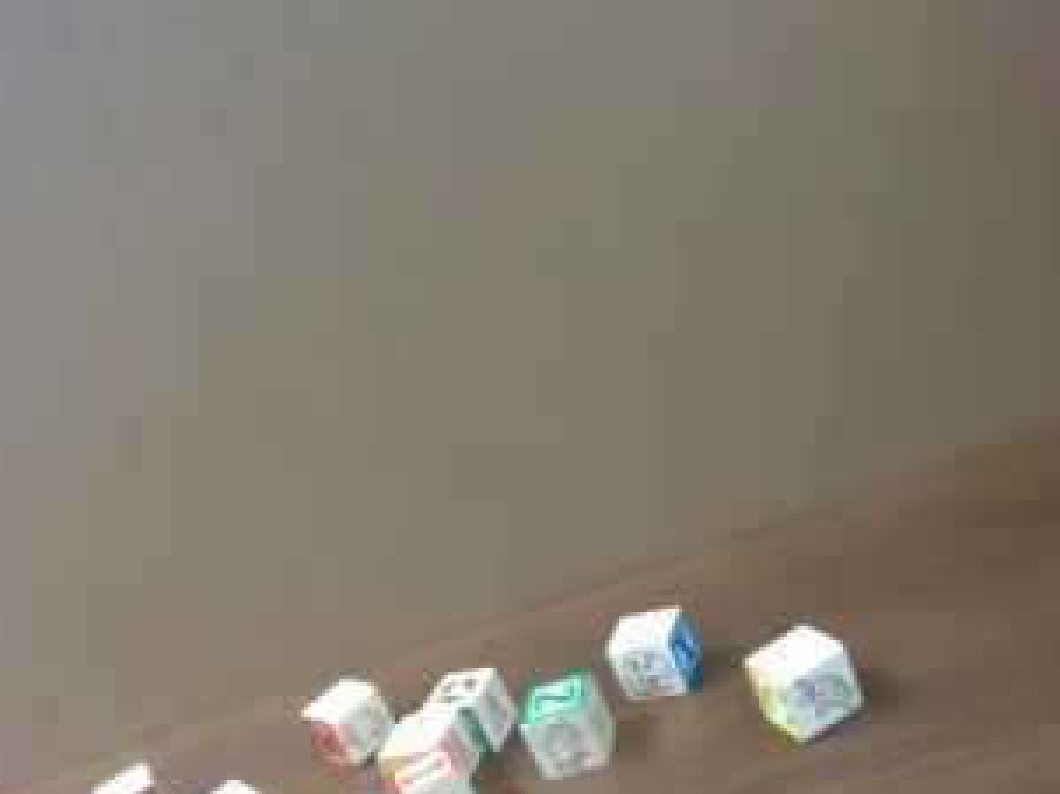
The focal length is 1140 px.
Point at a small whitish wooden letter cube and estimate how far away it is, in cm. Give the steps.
Position in the image: (799, 669)
Opposite edges: (779, 641), (831, 725)
Apparent span = sqrt((831 - 779)**2 + (725 - 641)**2) = 99 px
Actual span ~ 3.9 cm
Depth = focal length * actual span / apparent span = 1140 * 3.9 / 99 = 44.9 cm
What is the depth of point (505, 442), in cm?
61.8
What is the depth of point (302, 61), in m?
0.54
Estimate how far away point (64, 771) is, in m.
0.70
